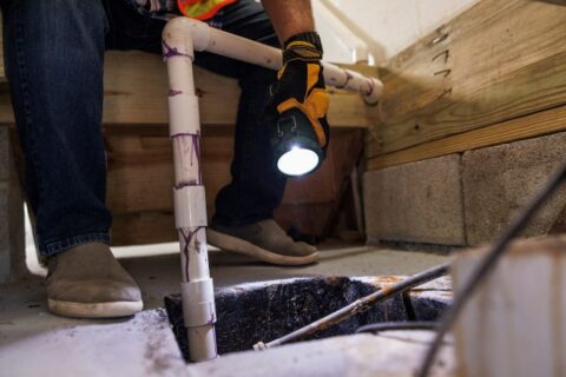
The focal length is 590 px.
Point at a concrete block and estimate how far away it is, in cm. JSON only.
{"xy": [415, 203], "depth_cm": 172.8}
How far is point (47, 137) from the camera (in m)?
1.142
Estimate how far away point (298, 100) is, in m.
1.256
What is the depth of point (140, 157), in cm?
185.4
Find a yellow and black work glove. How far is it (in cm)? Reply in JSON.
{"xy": [302, 84], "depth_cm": 126.0}
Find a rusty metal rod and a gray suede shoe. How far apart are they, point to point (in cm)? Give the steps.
Rusty metal rod: at (360, 305), depth ≈ 106.6 cm
Gray suede shoe: at (262, 243), depth ≈ 158.9 cm
Offset in the image plane ≈ 20.6 cm
Depth offset = 158.9 - 106.6 = 52.3 cm
Distance = sqrt(offset in the image plane^2 + depth offset^2) = sqrt(20.6^2 + 52.3^2) = 56.2 cm
